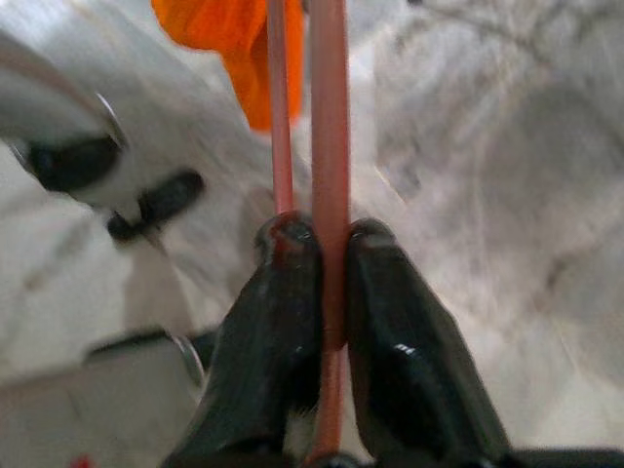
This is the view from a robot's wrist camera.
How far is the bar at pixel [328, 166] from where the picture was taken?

8.8 cm

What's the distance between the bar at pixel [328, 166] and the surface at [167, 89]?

76.9 cm

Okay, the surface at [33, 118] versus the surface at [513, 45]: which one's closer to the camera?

The surface at [33, 118]

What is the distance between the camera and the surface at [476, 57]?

79.8 cm

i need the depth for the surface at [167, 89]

75.7 cm

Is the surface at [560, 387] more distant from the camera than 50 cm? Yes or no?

Yes

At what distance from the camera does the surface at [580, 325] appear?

70.8 cm

